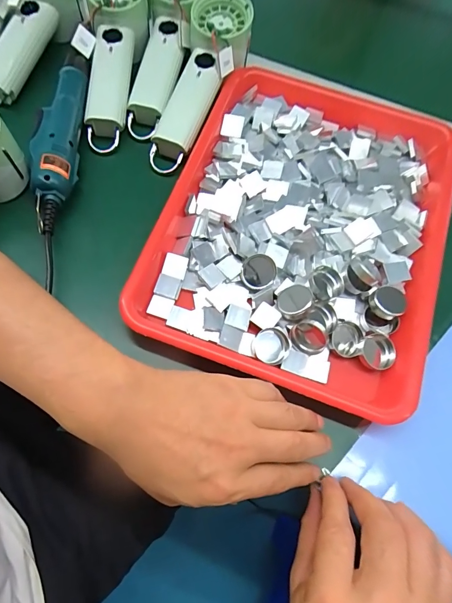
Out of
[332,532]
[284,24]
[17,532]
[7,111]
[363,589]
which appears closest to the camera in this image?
[363,589]

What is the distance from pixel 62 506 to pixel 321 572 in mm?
294

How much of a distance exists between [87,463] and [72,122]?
37.5cm

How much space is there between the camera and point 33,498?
33.3cm

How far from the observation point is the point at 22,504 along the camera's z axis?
325 mm

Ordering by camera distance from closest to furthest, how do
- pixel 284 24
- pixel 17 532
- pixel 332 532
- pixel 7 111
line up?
pixel 332 532 < pixel 17 532 < pixel 7 111 < pixel 284 24

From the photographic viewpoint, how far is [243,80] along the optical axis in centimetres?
42.2

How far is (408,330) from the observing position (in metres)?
0.320

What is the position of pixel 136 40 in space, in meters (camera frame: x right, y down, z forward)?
(-0.104, -0.277, 0.417)

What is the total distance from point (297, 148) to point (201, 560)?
98.8cm

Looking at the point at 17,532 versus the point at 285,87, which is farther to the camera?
the point at 285,87

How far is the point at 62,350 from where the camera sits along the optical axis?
20.1 centimetres

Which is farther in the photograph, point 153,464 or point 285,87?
point 285,87

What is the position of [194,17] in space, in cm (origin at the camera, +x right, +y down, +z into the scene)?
(-3.9, -28.1, 40.0)

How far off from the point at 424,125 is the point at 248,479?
0.403 meters

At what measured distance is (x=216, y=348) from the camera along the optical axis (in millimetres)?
283

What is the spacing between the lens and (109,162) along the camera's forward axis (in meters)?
0.381

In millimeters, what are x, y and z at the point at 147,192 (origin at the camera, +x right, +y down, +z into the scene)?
(-84, -105, 362)

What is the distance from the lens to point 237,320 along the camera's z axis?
0.304 meters

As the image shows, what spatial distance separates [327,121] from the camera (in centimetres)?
43.2

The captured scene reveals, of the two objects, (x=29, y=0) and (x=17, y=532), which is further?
(x=29, y=0)

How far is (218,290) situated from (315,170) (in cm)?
16.6

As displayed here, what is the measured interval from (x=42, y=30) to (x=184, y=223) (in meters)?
0.292
